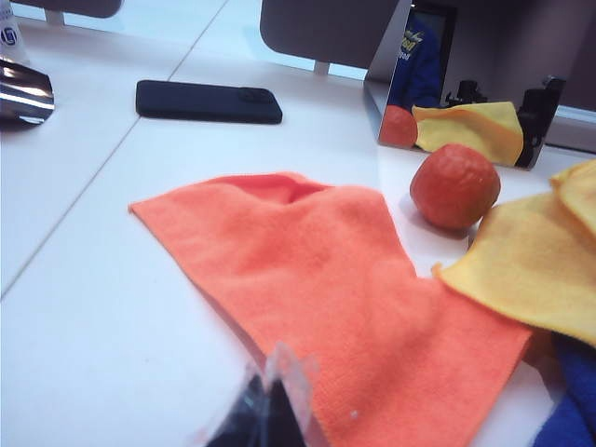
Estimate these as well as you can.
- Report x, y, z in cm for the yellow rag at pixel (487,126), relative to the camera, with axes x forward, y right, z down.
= 49.9, 21.3, -11.6
